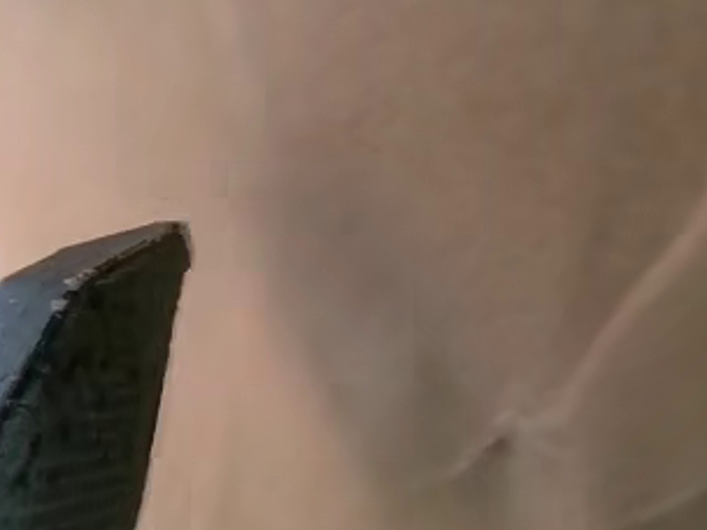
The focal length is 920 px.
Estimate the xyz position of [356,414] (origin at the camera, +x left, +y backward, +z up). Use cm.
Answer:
(0.0, -9.8, -1.6)

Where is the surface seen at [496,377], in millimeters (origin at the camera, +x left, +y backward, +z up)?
(-12, -78, -9)

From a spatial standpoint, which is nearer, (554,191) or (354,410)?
(554,191)

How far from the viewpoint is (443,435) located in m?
0.09

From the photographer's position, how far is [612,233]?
63 millimetres

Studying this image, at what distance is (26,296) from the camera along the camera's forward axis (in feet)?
0.25

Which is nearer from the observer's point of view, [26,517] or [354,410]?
[26,517]

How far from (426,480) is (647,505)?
30mm

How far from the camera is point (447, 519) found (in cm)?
9.4

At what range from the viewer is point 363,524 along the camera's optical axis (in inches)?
4.21

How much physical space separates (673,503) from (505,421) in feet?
0.06

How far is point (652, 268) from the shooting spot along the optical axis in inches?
2.39

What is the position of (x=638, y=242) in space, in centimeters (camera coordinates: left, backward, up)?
(-1.9, -6.1, 0.1)

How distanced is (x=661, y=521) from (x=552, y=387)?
1.3 cm

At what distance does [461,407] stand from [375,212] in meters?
0.02

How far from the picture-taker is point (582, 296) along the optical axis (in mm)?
66

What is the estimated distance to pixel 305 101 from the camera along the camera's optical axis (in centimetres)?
8.5

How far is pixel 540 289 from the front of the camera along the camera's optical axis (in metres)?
0.07

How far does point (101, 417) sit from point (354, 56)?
0.04 m

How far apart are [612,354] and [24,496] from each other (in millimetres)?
42
